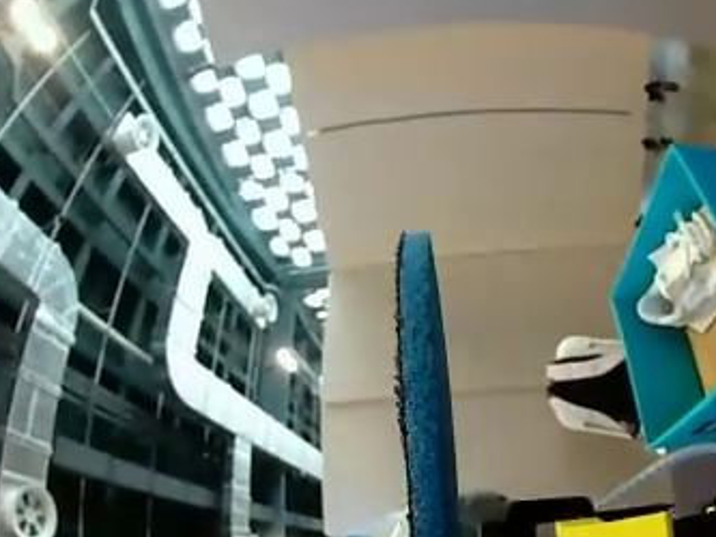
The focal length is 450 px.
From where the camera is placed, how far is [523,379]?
1.984 metres

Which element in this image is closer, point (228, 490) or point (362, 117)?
point (362, 117)

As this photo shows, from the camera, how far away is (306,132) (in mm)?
2215

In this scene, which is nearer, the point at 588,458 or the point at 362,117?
the point at 588,458

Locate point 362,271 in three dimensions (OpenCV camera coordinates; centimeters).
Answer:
(2.4, 1.7, 254.1)

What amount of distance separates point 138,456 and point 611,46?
805.1 centimetres

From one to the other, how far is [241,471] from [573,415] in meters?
7.039

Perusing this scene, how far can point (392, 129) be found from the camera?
2178mm

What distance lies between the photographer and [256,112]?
6909 millimetres

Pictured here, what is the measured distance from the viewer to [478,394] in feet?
6.546

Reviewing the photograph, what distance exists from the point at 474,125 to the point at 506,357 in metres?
1.163

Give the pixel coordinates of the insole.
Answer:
(418, 456)

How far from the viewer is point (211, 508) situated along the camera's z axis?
23.468ft

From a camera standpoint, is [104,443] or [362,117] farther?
[104,443]

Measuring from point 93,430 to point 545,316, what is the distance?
6.833 m

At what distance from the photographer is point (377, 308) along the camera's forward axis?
2.377 m

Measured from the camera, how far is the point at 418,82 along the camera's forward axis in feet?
6.683

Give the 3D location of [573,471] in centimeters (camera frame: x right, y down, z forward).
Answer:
(94.2, 87.8, 168.8)
